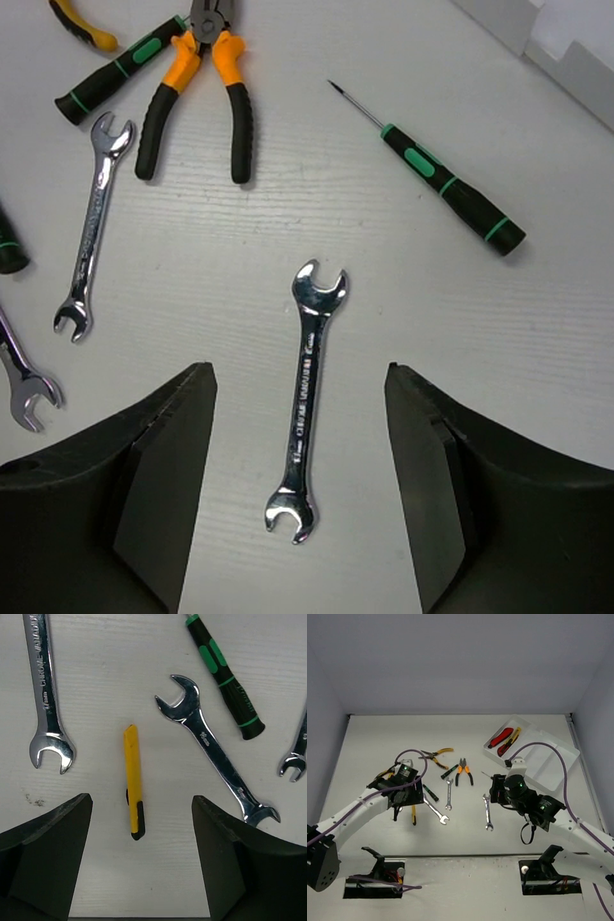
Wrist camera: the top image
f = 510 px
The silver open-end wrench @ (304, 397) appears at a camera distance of 0.282 m.
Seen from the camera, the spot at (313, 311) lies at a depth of 0.287 m.
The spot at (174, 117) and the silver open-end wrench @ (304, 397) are 0.194 m apart.
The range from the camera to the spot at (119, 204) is 0.319 m.
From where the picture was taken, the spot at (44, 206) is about 0.330 m away.
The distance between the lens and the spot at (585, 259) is 0.264 m.
